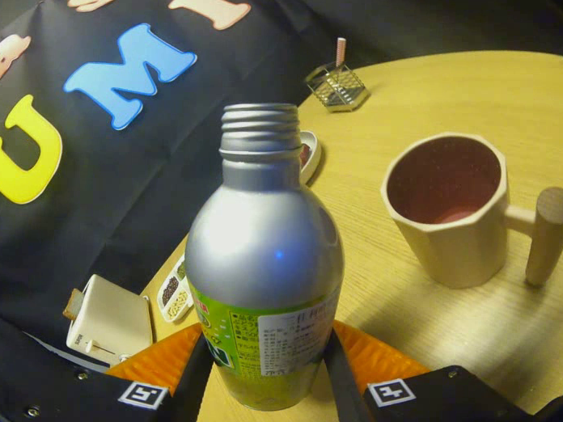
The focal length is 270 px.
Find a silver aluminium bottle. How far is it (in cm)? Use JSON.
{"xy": [263, 245], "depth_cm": 8.2}
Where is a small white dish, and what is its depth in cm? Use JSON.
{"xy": [310, 138], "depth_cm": 40.7}
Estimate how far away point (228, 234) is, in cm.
8.4
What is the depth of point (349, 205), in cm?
27.8
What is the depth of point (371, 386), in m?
0.070
